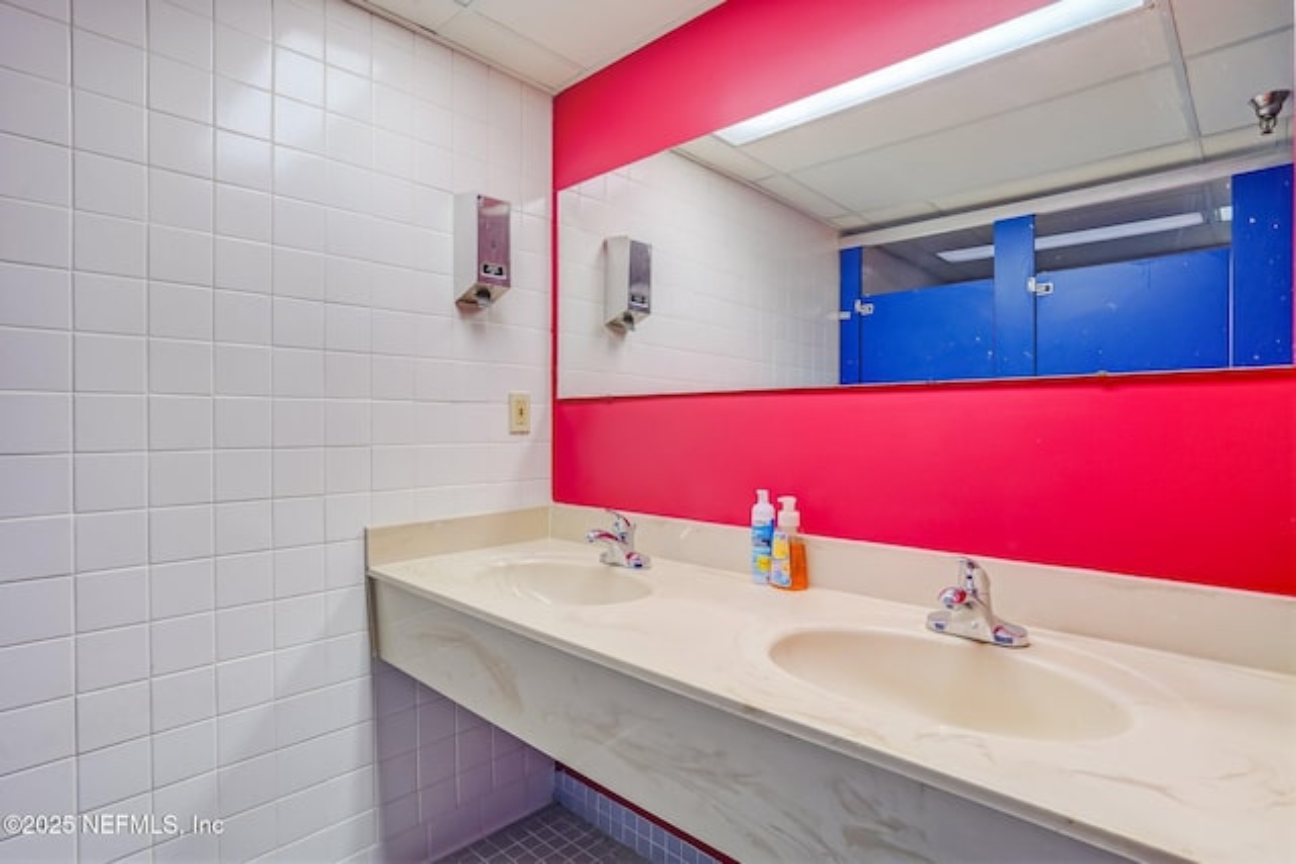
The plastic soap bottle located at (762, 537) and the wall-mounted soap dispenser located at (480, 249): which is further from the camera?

The wall-mounted soap dispenser

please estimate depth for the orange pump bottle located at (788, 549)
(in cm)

About 131 cm

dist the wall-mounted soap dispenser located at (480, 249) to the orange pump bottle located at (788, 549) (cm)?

About 86 cm

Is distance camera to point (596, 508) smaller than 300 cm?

Yes

